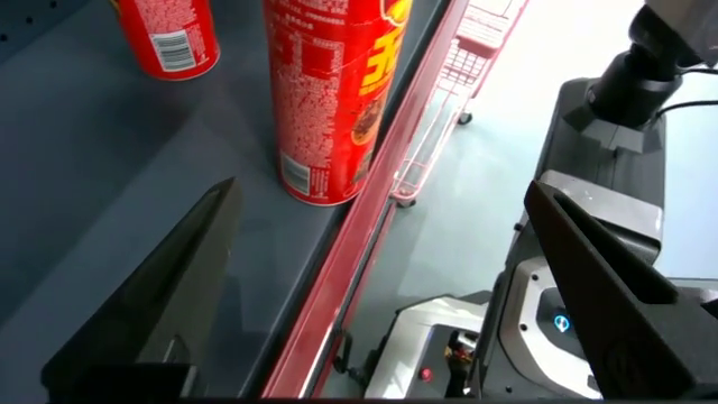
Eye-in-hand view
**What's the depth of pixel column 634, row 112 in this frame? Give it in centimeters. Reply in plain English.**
That's 45.8 centimeters.

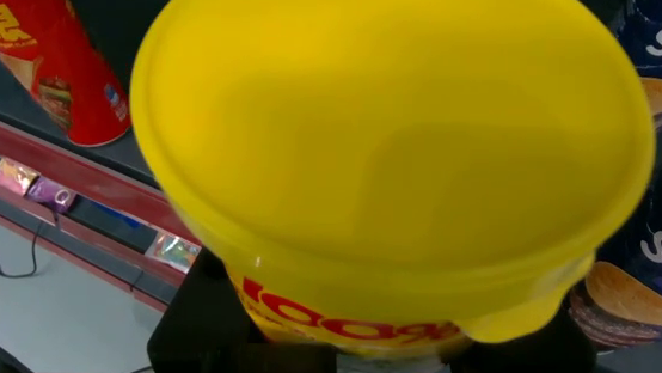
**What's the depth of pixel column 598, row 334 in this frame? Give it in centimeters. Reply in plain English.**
That's 21.9 centimeters.

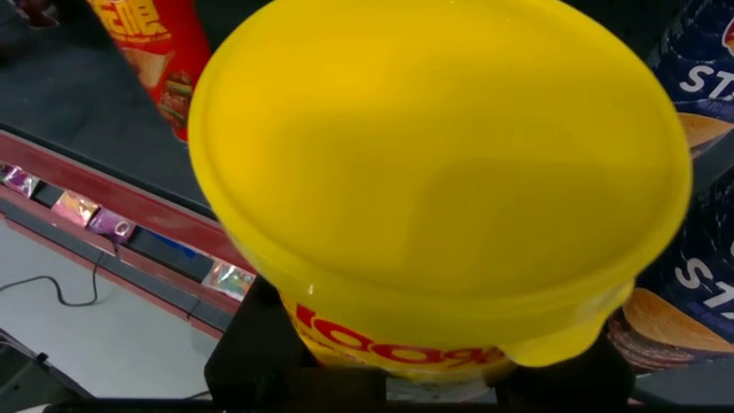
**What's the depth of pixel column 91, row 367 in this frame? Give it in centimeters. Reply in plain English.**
That's 118.8 centimeters.

